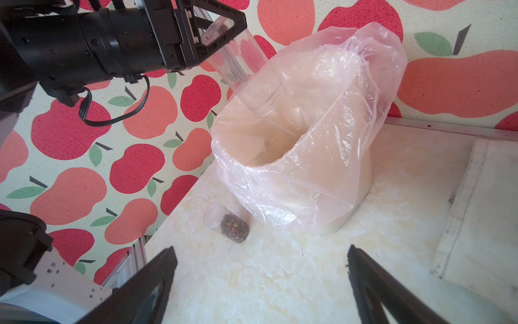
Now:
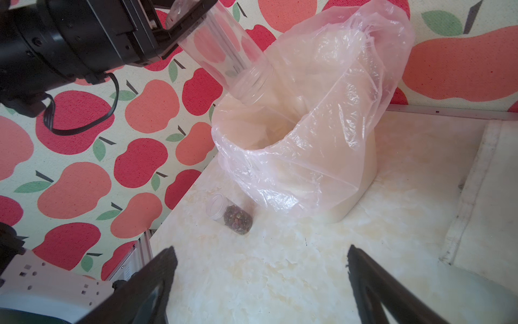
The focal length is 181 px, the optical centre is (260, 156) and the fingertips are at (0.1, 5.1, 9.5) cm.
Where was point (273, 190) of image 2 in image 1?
[271, 206]
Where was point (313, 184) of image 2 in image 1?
[310, 200]
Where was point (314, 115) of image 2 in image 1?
[312, 135]
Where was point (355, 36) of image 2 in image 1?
[351, 58]
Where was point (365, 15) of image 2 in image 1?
[361, 39]
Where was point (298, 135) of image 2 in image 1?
[297, 154]
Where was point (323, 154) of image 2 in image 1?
[321, 173]
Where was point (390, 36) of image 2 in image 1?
[384, 59]
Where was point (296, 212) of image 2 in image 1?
[294, 227]
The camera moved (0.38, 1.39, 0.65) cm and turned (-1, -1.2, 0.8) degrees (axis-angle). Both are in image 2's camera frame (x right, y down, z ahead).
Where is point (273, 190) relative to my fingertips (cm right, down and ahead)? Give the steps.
Match in image 1: (271, 206)
Lens distortion: small, but non-square pixels can throw off triangulation
Depth by eye ≈ 20.4 cm
Right of the camera ≈ 1.5 cm
Down from the camera ≈ 3.6 cm
Offset = (right, down, depth) - fingertips = (1.5, 3.6, 20.4) - (0.1, 5.1, 9.5) = (1.4, -1.5, 10.9) cm
Between the fingers? no
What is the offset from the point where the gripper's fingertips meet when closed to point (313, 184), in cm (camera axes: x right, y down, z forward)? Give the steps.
Match in image 1: (310, 200)
Lens distortion: small
Without the rotation = (310, 200) rotated by (1, 1.2, -0.8) degrees = (314, 196)
Disparity in y = 196 - 184 = 12 px
Pixels from centre = 196 - 156 = 40 px
Depth = (focal length · move down - pixels from centre · move ahead) / disparity = (181 · 1.39 - 40 · 0.65) / 12 = (251.59 - 26) / 12 = 225.59 / 12 = 18.8 cm
Right of the camera ≈ 5.5 cm
Down from the camera ≈ 2.7 cm
Offset = (right, down, depth) - fingertips = (5.5, 2.7, 18.8) - (0.1, 5.1, 9.5) = (5.4, -2.4, 9.3) cm
Between the fingers? no
